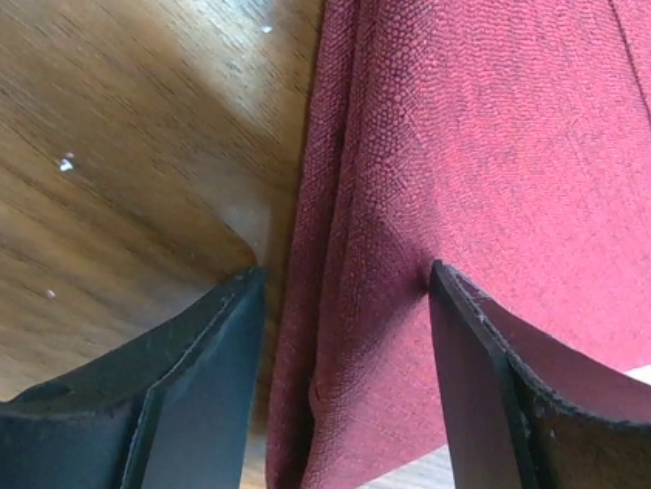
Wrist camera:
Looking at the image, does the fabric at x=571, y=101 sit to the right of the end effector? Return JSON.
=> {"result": true}
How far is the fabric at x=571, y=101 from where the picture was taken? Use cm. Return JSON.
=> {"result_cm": 16.5}
